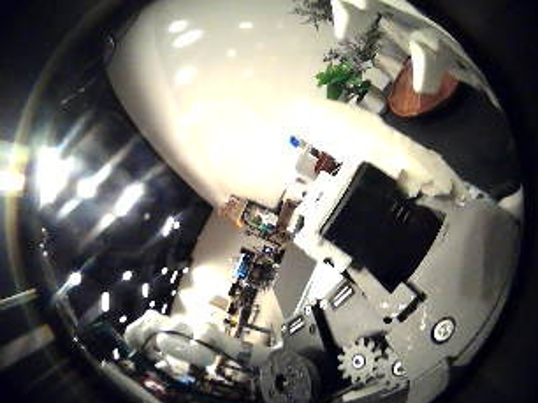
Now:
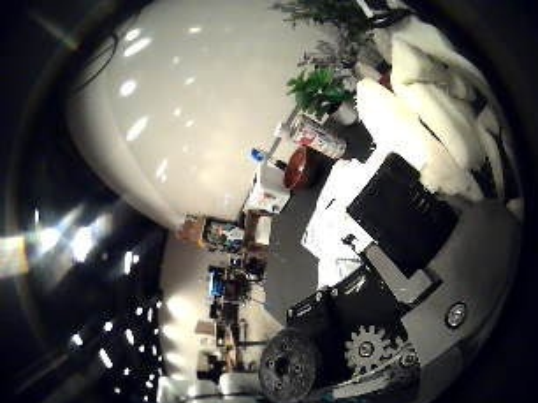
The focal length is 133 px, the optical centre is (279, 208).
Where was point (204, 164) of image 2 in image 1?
[251, 149]
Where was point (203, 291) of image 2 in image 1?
[229, 269]
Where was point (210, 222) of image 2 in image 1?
[250, 204]
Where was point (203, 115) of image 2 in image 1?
[251, 104]
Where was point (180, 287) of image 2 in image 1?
[209, 260]
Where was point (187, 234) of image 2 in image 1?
[227, 212]
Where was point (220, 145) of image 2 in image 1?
[266, 132]
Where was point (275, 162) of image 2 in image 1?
[310, 150]
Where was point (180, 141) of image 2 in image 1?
[231, 126]
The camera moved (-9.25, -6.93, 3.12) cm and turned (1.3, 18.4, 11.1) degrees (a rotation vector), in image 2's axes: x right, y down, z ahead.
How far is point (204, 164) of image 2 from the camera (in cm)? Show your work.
Same point in image 1: (251, 149)
Lens distortion: too large to triangulate
Depth ≈ 100.5 cm
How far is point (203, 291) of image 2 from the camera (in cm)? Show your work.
Same point in image 1: (229, 269)
Lens distortion: too large to triangulate
Depth ≈ 432.3 cm
